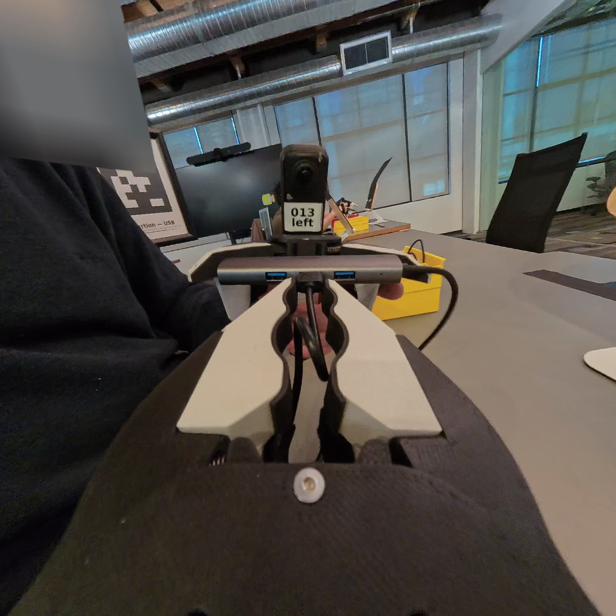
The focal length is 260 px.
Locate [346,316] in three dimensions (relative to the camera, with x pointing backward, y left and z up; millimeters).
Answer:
(-103, -15, -3)

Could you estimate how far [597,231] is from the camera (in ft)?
10.619

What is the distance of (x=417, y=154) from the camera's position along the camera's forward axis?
4.704 m

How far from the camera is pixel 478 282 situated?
2.003 feet

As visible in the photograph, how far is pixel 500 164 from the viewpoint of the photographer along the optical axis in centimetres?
463.1

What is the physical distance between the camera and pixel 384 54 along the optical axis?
3550mm

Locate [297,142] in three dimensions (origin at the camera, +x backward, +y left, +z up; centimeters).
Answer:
(-466.8, 18.8, 298.7)

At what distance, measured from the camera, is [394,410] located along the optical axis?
6.8 centimetres

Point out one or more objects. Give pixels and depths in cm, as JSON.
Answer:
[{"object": "plug", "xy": [310, 278], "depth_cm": 14.3}]

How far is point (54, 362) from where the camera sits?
0.665 ft

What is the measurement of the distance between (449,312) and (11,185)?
17.89 inches

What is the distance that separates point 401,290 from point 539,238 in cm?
119.8

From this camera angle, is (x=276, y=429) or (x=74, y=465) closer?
(x=276, y=429)

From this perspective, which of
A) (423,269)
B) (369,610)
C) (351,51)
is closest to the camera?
(369,610)

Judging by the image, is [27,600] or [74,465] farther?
[74,465]

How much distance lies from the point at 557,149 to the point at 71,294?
1537 mm

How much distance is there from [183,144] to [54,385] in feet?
18.655

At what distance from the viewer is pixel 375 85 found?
14.285 feet
